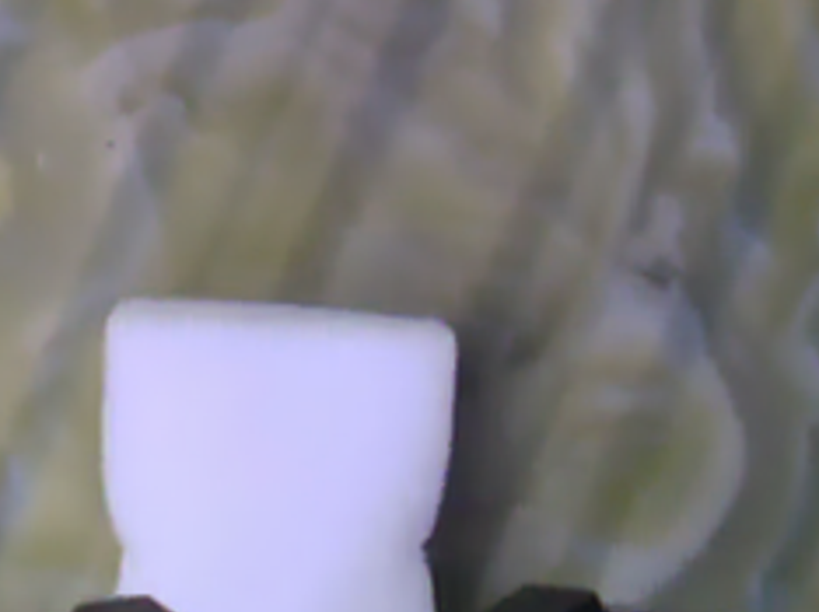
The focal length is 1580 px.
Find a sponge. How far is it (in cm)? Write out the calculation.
Position in the image: (278, 403)
Edges: (107, 482), (439, 498)
Apparent span = √((439 − 107)² + (498 − 482)²) = 332 px
True span ≈ 6.5 cm
Distance = focal length × true span / apparent span = 1580 × 6.5 / 332 = 30.9 cm
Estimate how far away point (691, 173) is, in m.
0.335
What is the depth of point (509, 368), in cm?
33.7
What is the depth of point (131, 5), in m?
0.337
